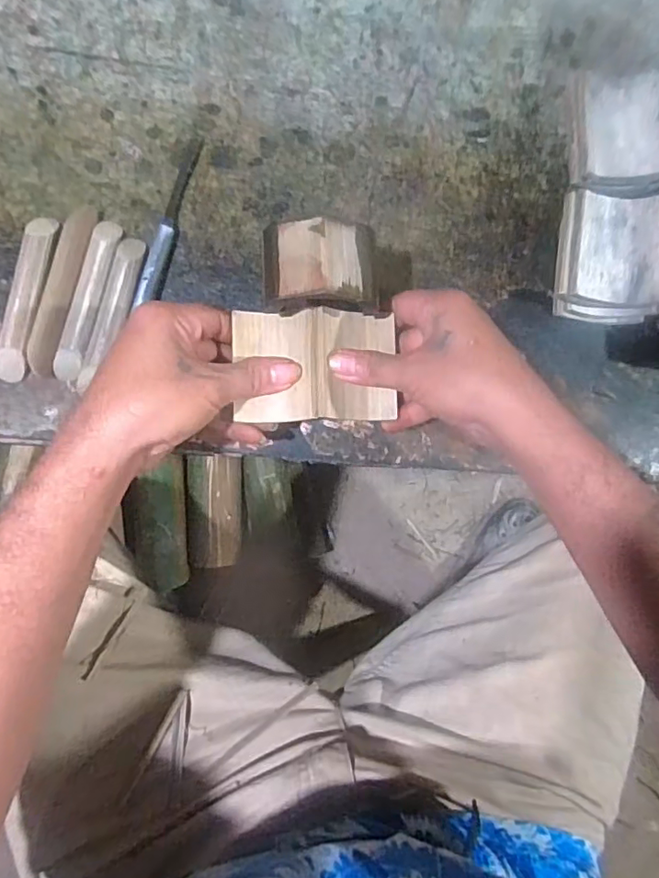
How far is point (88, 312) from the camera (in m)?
0.385
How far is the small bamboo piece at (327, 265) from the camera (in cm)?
32.4
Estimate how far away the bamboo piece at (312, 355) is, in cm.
36.1
